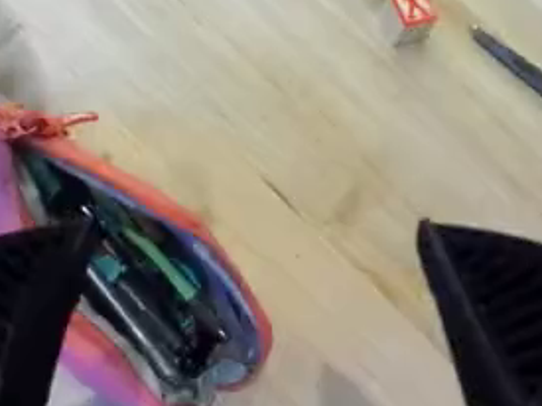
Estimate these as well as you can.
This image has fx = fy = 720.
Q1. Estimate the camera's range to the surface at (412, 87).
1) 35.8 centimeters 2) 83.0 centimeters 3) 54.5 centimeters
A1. 3)

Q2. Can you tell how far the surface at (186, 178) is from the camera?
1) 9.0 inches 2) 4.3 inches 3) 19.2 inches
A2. 3)

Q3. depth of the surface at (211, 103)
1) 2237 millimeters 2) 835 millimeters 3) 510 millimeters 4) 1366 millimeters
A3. 3)

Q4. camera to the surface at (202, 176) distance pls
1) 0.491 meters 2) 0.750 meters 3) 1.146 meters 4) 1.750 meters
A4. 1)

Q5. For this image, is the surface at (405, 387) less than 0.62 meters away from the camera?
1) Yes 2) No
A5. 1)

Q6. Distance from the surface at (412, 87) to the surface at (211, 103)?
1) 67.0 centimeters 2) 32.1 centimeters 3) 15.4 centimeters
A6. 3)

